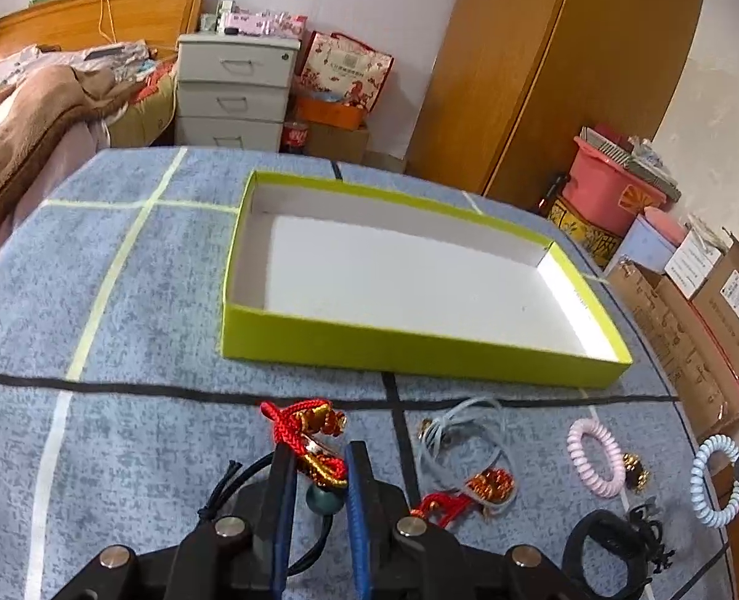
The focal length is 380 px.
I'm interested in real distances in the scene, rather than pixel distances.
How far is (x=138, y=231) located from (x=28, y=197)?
1.312 ft

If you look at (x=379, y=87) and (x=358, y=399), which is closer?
(x=358, y=399)

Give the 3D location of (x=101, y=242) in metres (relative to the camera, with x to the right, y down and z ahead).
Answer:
(-0.170, -0.044, 0.200)

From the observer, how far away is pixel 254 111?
44.74 inches

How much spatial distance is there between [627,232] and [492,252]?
956 mm

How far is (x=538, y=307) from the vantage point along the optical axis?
0.291 m

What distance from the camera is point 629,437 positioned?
218 millimetres

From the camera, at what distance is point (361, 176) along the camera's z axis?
14.53 inches

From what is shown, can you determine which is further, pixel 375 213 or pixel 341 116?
pixel 341 116

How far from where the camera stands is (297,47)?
1.007m

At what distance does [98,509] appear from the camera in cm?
9.7

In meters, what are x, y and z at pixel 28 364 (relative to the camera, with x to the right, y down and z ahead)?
(-0.160, 0.024, 0.123)

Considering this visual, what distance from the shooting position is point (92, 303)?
6.42 inches

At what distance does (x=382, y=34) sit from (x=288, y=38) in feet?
1.481

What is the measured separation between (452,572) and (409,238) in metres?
0.266

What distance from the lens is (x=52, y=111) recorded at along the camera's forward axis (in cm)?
43.9

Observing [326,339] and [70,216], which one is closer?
[326,339]

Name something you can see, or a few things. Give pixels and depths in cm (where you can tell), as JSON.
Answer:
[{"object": "pink spiral tie", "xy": [593, 461]}, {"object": "black band", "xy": [602, 554]}, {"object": "empty green box", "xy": [387, 337], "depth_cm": 16.9}, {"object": "red knotted charm", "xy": [308, 417], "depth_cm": 12.2}, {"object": "blue checked cloth", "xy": [139, 362], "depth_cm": 14.8}, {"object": "grey-blue cord", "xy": [453, 442]}]
